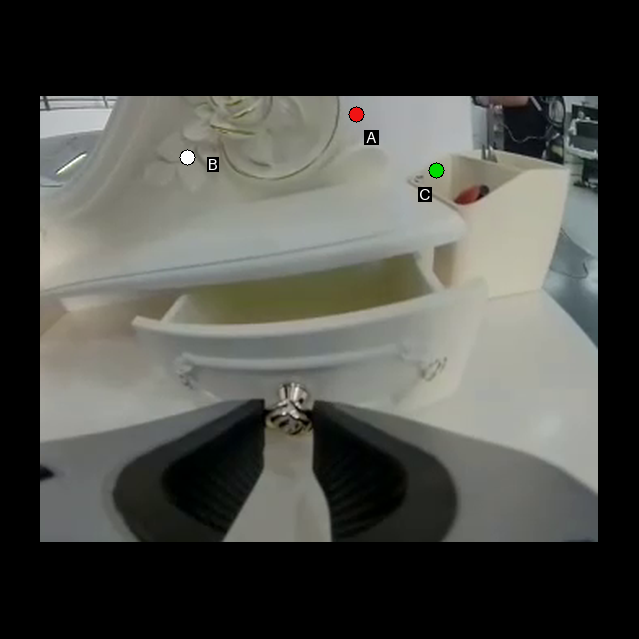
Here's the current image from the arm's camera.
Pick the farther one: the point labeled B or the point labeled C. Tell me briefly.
Farther: the point labeled C

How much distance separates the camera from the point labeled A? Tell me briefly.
Roughly 17.6 cm.

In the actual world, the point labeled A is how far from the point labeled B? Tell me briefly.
They're about 16.6 cm apart.

